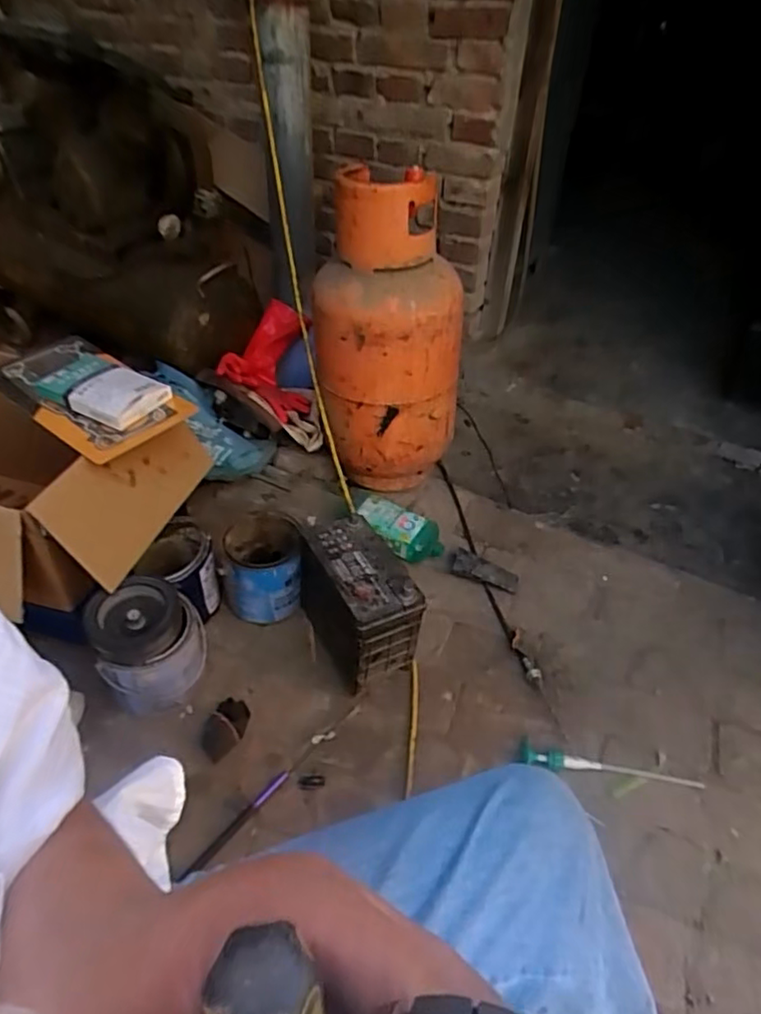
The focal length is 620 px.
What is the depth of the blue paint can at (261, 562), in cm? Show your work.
Opposite edges: (261, 512), (261, 625)
Real span ≈ 21.7 cm
Span in pixels = 625 − 512 = 113 px
Distance from the camera = focal length × real span ÷ span in pixels = 620 × 21.7 ÷ 113 = 119.1 cm
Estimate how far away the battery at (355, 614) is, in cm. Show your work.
Opposite edges: (306, 523), (395, 670)
Real span ≈ 30.2 cm
Span in pixels = √((395 − 306)² + (670 − 523)²) = 172 px
Distance from the camera = focal length × real span ÷ span in pixels = 620 × 30.2 ÷ 172 = 108.9 cm
